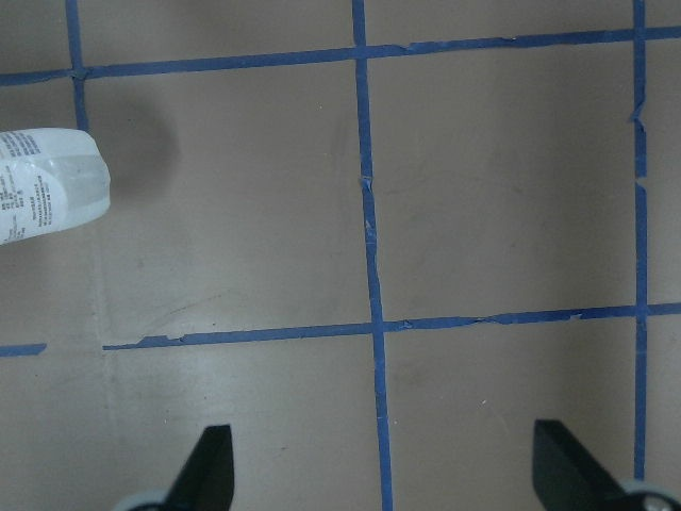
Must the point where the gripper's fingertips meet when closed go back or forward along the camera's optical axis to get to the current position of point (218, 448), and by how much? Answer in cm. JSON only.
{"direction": "back", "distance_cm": 3.0}

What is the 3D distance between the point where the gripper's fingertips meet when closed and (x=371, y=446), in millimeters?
319

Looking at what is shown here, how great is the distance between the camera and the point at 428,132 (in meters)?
0.42

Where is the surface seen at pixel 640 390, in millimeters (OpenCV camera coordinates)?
(267, 126, 447)

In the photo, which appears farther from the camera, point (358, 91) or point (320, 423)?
point (320, 423)

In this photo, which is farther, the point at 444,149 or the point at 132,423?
the point at 132,423

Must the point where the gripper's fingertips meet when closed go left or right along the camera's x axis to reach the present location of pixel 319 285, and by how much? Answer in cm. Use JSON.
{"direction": "left", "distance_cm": 3.5}

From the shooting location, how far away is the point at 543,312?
0.44m

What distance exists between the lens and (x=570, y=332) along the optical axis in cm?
44.1

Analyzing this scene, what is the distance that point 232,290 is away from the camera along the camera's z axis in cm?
43.9

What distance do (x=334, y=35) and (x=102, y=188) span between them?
22.5 centimetres

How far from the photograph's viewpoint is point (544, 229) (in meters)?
0.43

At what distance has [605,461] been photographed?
45.5 cm

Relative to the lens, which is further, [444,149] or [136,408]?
[136,408]

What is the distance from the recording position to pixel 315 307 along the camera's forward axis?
441 millimetres

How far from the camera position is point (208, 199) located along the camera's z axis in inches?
16.95

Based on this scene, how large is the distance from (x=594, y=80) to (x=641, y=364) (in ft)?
0.84

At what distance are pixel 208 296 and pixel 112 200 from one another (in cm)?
11.8

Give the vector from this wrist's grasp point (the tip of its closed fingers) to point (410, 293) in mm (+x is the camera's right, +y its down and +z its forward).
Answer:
(46, -23, 279)

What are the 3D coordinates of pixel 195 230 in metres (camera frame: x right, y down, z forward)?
(-0.134, -0.019, 0.434)

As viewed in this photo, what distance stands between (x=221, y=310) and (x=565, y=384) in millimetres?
319

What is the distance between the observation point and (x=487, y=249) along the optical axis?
434 mm

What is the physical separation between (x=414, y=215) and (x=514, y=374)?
17.1 centimetres

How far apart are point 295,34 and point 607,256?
332 mm

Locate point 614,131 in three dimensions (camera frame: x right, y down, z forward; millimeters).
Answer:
(230, -104, 422)
